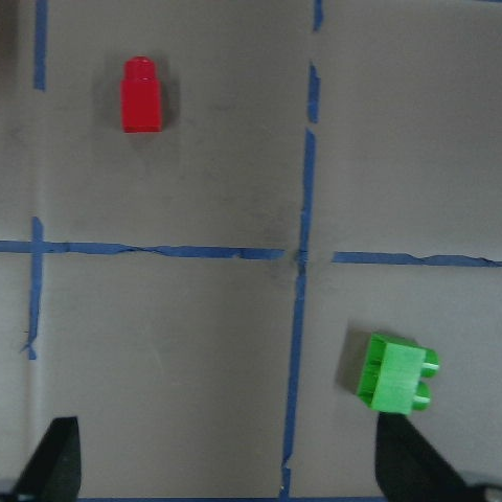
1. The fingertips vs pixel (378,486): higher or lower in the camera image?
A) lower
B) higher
B
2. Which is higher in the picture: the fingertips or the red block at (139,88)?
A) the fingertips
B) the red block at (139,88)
B
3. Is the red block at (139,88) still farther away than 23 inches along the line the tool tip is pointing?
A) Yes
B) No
B
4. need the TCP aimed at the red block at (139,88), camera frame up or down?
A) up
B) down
A
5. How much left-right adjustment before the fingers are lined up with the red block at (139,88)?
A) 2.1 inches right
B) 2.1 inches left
B
